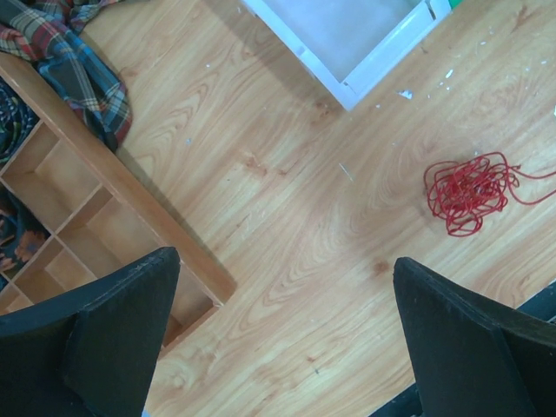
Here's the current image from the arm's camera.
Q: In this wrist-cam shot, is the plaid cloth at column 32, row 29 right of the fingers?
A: no
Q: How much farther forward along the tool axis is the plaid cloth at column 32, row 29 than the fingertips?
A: 30.3 centimeters
